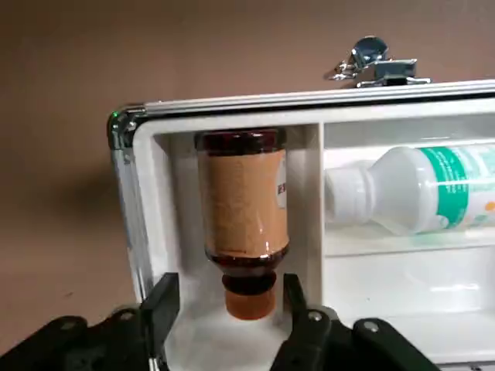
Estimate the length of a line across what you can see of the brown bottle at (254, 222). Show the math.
Real size ≈ 4.0 cm
Opposite edges: (204, 226), (286, 221)
Size in the image = sqrt((286 - 204)^2 + (226 - 221)^2) = 82 px
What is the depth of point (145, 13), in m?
0.23
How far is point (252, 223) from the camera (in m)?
0.14
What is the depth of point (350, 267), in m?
0.19
